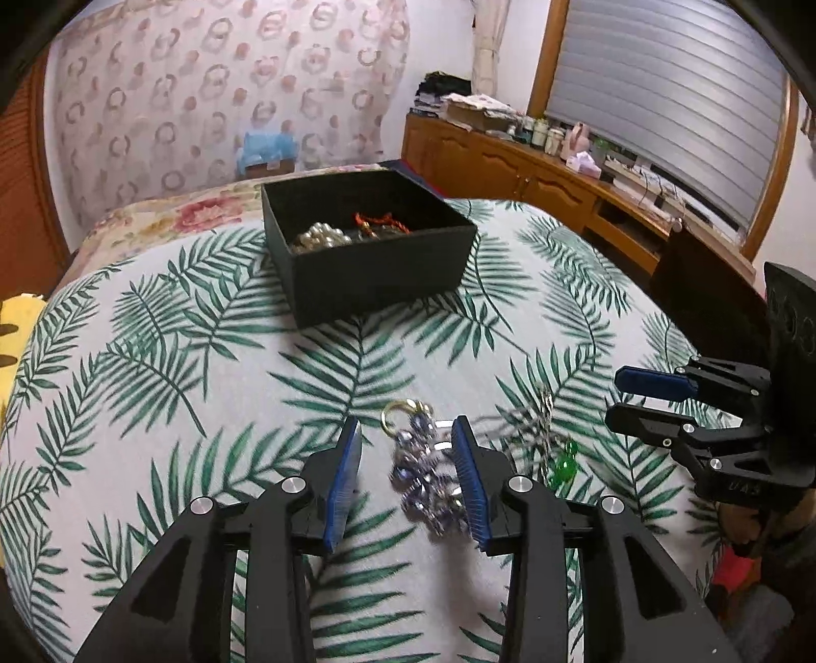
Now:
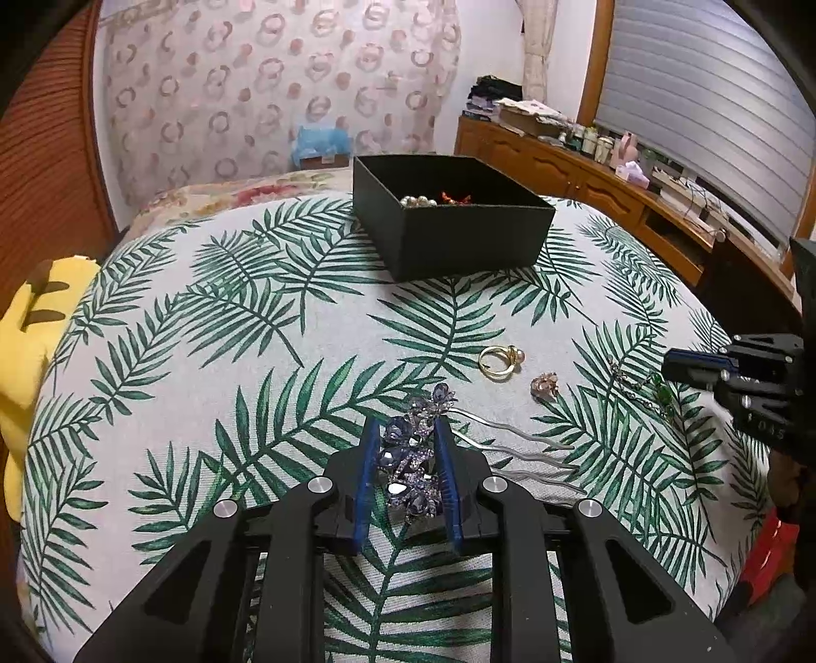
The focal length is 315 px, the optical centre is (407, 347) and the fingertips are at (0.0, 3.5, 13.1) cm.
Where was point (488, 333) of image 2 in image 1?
[395, 382]
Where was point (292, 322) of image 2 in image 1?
[196, 385]
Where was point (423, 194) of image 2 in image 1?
[330, 222]
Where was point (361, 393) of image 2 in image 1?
[259, 464]
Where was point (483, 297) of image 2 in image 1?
[393, 337]
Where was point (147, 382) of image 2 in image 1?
[79, 453]
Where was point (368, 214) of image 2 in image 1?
[274, 250]
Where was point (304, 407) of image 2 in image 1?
[208, 481]
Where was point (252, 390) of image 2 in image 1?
[163, 463]
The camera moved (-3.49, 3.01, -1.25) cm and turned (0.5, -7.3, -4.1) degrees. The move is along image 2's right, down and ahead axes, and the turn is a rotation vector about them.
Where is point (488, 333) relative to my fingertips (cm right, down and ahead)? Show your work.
Same point in image 1: (395, 382)
Lens distortion: small
Corrected for the turn = (395, 382) rotated by (-0.5, 7.3, 4.1) degrees = (433, 385)
Parallax in x = 433 - 488 = -55 px
Pixels from centre = 433 - 407 = 26 px
Depth = (focal length * move right - pixels from centre * move ahead) / parallax = (315 * (-3.49) - 26 * (-1.25)) / (-55) = (-1099.35 - (-32.5)) / (-55) = -1066.85 / (-55) = 19.4 cm
Right of the camera = (x - centre x) * depth / focal length = (488 - 407) * 19.4 / 315 = 5.0 cm
Down from the camera = (y - centre y) * depth / focal length = (333 - 347) * 19.4 / 315 = -0.9 cm
Offset = (right, down, depth) - fingertips = (5.0, -0.9, 19.4) - (0.0, 3.5, 13.1) = (5.0, -4.4, 6.3) cm
Between the fingers? no
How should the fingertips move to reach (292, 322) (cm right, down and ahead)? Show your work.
Same point in image 1: (196, 385)
Lens distortion: too large to triangulate
Depth ≈ 17.7 cm
Right of the camera ≈ -6.8 cm
Down from the camera ≈ -1.5 cm
Offset = (right, down, depth) - fingertips = (-6.8, -1.5, 17.7) - (0.0, 3.5, 13.1) = (-6.8, -5.0, 4.6) cm
Between the fingers? no
